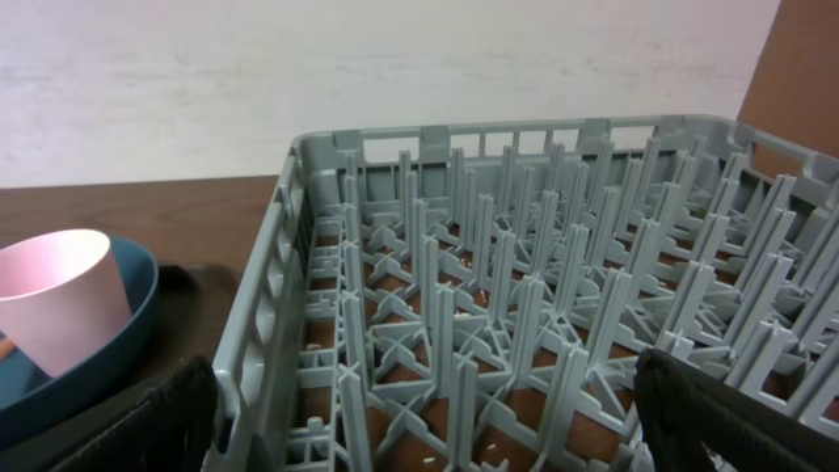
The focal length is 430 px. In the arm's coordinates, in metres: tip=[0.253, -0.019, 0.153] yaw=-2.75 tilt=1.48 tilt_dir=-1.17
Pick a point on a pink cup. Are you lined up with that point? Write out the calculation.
Pink cup: pixel (66, 310)
Where the gripper would land, going straight down: below the image
Gap right in the image ≈ -0.215 m
Gap up in the image ≈ 0.130 m
Image right, in the arm's axes = (cos(yaw), sin(yaw)) = (cos(-2.75), sin(-2.75)) = (-0.924, -0.382)
Image up, in the arm's axes = (-sin(yaw), cos(yaw)) = (0.382, -0.924)
Move = gap right × image right + gap up × image up = -0.215 × (-0.924, -0.382) + 0.130 × (0.382, -0.924) = (0.248, -0.038) m
Target = tip + move = (0.253, -0.019) + (0.248, -0.038) = (0.501, -0.057) m
Length of the move = √(0.248² + (-0.038)²) = 0.251 m
Lined up (within 0.02 m)? 0.251 ≥ 0.02, so no
